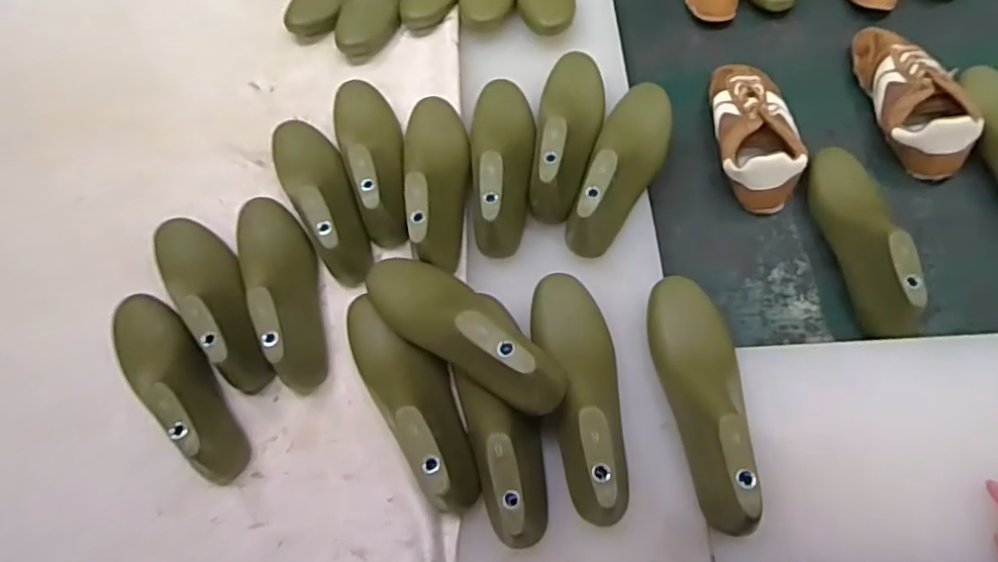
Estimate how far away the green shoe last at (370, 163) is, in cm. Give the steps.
Edge pixels: (351, 79), (403, 243)
Real span across the view ≈ 22.1 cm
Span in the image = √((403 - 351)² + (243 - 79)²) = 172 px
Focal length ≈ 590 px
Depth = focal length × real span / span in the image = 590 × 22.1 / 172 = 75.8 cm
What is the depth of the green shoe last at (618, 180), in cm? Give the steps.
Edge pixels: (657, 84), (584, 257)
Real span across the view ≈ 22.9 cm
Span in the image = √((657 - 584)² + (257 - 84)²) = 188 px
Depth = focal length × real span / span in the image = 590 × 22.9 / 188 = 71.9 cm
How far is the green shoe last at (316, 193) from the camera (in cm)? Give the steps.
Edge pixels: (285, 121), (364, 279)
Real span across the view ≈ 22.2 cm
Span in the image = √((364 - 285)² + (279 - 121)²) = 177 px
Depth = focal length × real span / span in the image = 590 × 22.2 / 177 = 74.0 cm
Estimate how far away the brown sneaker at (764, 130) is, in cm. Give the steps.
Edge pixels: (721, 65), (782, 208)
Real span across the view ≈ 20.6 cm
Span in the image = √((782 - 721)² + (208 - 65)²) = 155 px
Depth = focal length × real span / span in the image = 590 × 20.6 / 155 = 78.4 cm
